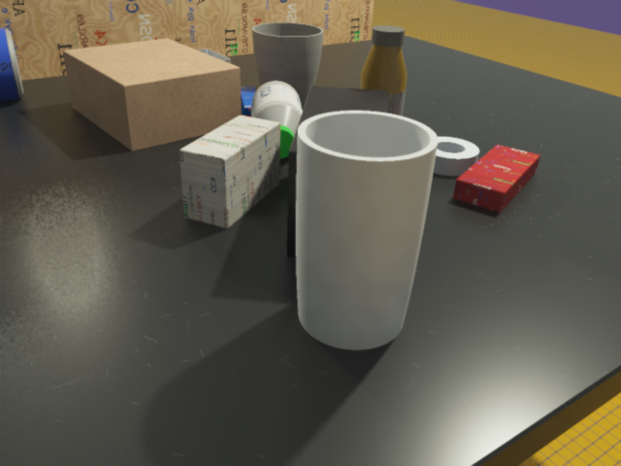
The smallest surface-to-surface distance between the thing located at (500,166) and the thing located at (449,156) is 0.7 cm.
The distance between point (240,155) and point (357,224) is 18.8 cm.
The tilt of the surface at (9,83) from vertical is 18°.
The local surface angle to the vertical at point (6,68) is 8°.
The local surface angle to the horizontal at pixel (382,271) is 88°.
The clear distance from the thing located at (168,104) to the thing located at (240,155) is 11.5 cm.
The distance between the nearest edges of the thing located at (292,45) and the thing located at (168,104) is 7.3 cm.
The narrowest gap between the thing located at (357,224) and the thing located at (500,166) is 17.0 cm.
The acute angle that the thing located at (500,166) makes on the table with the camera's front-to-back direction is 33°.
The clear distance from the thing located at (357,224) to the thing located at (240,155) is 10.5 cm.
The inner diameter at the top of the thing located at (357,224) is 6.9 cm.
